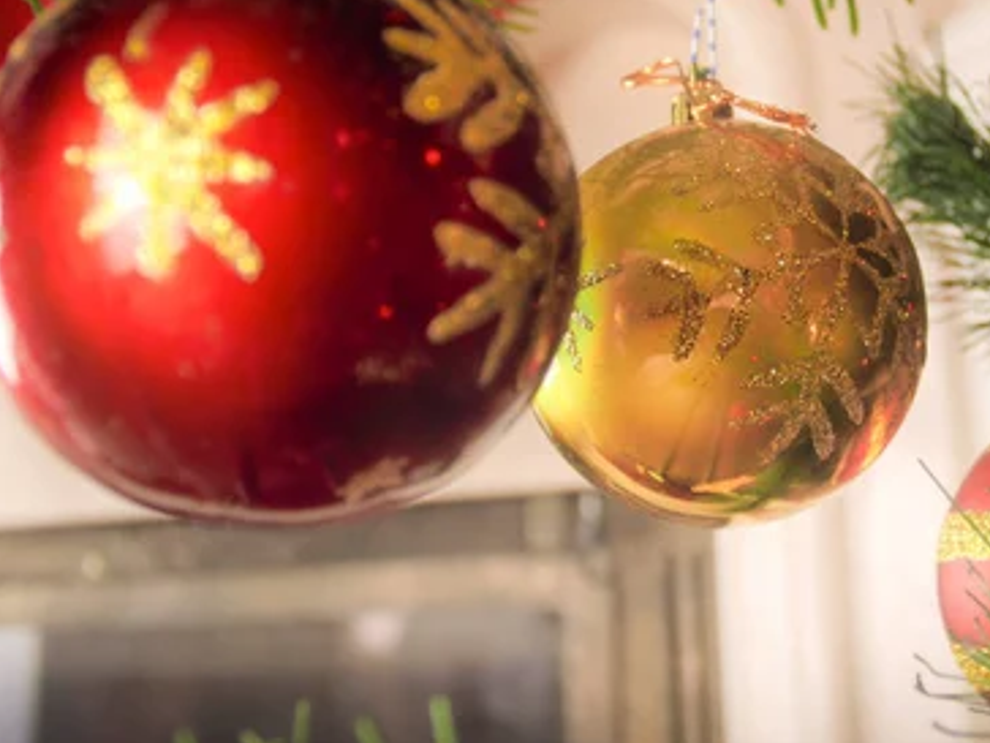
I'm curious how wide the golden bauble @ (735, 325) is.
Roughly 6.7 centimetres.
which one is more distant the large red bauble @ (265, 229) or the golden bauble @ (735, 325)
The golden bauble.
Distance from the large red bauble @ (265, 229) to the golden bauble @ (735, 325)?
Roughly 8.8 centimetres.
